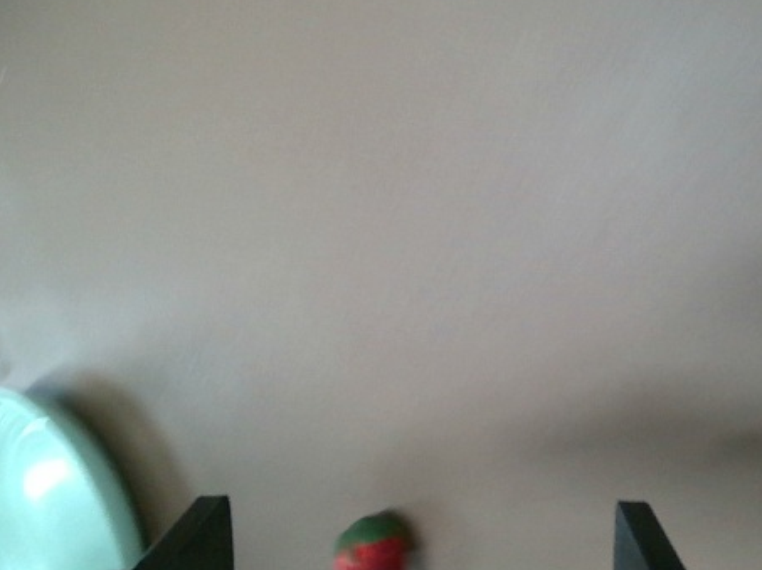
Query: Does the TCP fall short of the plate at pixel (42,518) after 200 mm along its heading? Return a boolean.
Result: true
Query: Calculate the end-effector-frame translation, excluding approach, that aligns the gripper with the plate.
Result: left: 282 mm and down: 139 mm
